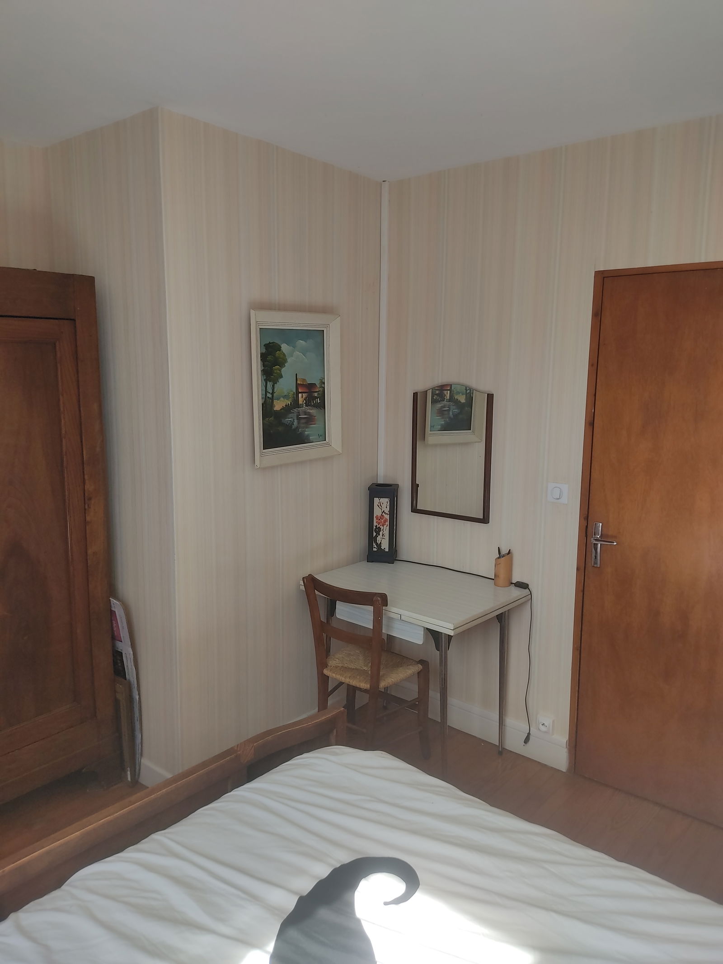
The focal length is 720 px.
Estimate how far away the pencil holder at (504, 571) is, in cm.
308.5
